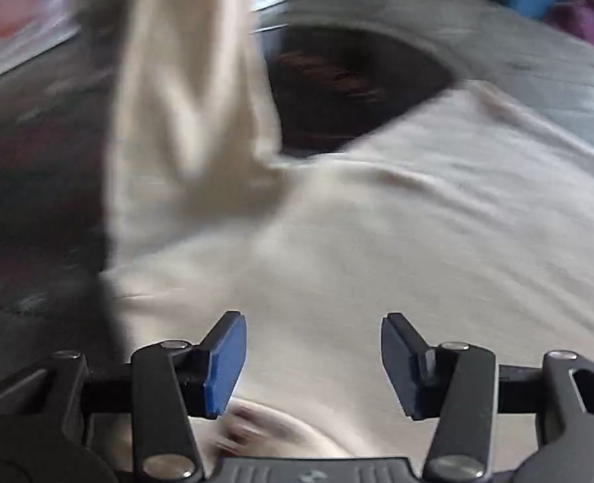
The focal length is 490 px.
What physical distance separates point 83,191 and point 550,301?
0.863 ft

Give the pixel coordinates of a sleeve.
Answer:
[193,11]

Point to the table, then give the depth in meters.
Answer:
[1,170], 0.287 meters

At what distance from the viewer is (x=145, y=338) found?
0.654 feet

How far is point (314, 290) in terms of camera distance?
0.739ft

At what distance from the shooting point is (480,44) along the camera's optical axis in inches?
17.73

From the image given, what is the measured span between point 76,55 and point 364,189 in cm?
32.0

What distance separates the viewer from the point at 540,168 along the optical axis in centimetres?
29.3

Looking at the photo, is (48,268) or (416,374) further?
(48,268)

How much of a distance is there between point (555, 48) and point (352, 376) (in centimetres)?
46.6

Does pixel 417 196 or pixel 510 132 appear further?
pixel 510 132

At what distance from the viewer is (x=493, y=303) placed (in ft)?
0.72

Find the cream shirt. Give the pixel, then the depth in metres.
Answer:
[445,236], 0.249 metres

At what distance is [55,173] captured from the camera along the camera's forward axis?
11.21 inches

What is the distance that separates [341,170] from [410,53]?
0.705ft

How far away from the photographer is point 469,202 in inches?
10.56

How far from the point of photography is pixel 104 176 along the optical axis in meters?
0.28

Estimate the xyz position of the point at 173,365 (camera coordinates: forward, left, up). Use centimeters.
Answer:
(8.9, 2.3, -2.3)

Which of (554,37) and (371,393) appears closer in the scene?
(371,393)

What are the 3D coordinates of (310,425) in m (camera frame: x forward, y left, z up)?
(0.168, -0.004, -0.066)
